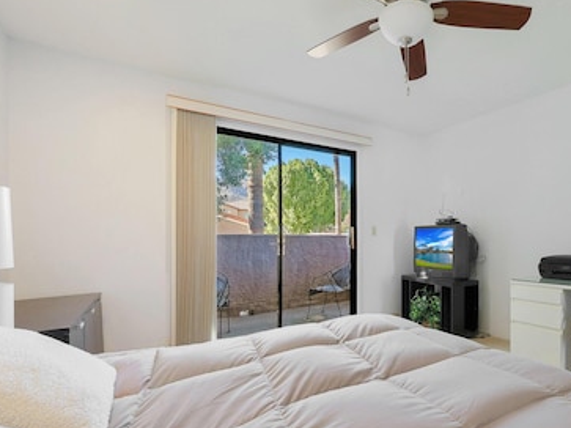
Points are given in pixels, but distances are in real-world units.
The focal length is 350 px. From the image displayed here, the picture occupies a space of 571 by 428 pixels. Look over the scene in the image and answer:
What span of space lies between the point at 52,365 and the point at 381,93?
3.04m

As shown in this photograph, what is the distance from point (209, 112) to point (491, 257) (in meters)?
3.09

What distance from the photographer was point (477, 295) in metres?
3.39

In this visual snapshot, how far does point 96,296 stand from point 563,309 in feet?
11.2

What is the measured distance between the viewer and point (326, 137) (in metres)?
3.78

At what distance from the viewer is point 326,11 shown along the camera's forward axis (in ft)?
7.04

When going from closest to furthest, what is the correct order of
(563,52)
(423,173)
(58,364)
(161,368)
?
(58,364) < (161,368) < (563,52) < (423,173)

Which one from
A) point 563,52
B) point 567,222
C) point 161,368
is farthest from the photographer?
point 567,222

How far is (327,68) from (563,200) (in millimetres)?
2354

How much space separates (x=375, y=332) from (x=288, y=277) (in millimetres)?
2330

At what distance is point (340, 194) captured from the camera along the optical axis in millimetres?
4042

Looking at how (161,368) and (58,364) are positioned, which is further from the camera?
(161,368)

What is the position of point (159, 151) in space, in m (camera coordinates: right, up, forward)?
(-0.94, 0.48, 3.21)

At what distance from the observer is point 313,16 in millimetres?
2208

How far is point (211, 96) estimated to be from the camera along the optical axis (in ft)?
11.1

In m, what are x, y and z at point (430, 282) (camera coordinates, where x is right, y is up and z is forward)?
(1.63, -0.76, 3.51)

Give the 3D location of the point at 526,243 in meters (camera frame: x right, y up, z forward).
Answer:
(2.38, -0.28, 2.94)

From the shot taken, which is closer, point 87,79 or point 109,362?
point 109,362

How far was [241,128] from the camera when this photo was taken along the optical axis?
3.56 m

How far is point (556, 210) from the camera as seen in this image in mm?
2688

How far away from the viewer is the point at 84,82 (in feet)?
10.1

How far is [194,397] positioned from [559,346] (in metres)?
2.62

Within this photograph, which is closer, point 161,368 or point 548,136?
point 161,368
